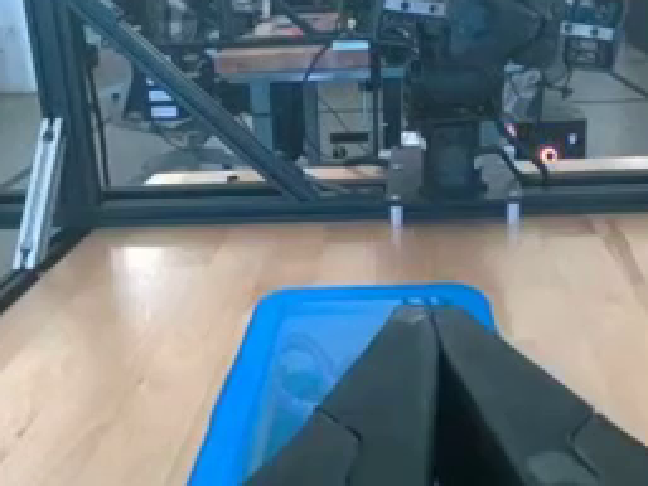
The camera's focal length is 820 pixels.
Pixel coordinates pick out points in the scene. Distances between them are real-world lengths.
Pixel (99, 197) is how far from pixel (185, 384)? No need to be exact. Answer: 14 inches.
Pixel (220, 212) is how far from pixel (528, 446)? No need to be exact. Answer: 29 inches.
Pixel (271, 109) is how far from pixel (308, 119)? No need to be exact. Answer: 4 inches.
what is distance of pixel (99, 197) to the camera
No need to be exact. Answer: 32 inches.
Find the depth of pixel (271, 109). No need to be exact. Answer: 79 inches.
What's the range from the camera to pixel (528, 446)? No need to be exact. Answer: 3 inches.
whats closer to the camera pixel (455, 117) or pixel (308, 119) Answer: Pixel (455, 117).
